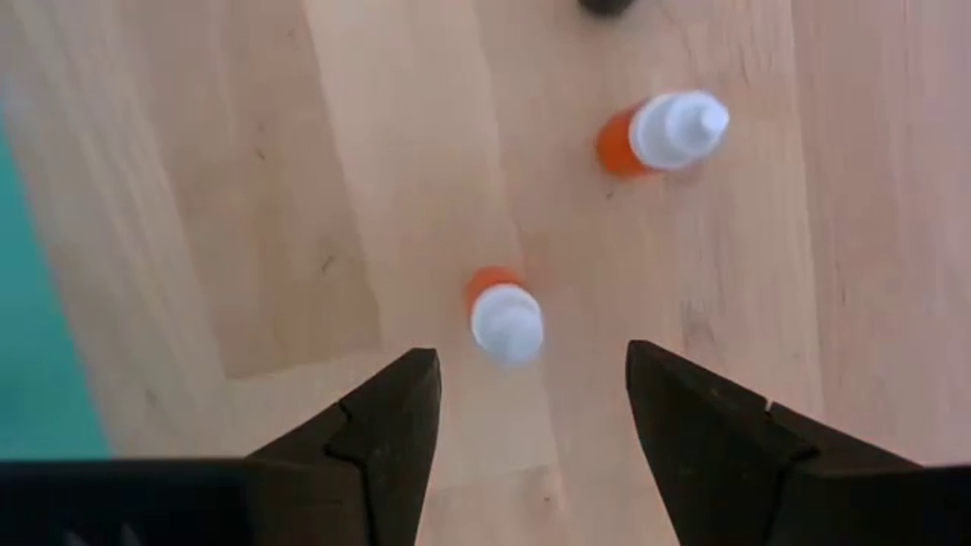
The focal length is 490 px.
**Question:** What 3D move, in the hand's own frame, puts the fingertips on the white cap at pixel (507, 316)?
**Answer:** Travel 6 millimeters left, 9 millimeters up and 3 millimeters forward.

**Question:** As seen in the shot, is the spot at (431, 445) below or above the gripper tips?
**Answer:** In the shot, the spot at (431, 445) is below the gripper tips.

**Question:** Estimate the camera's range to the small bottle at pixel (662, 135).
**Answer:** It's about 109 millimeters away.

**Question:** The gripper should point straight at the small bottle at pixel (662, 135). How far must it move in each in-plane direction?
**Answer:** Adjust 28 millimeters right and 46 millimeters up.

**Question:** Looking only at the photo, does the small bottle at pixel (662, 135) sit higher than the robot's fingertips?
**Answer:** Yes.

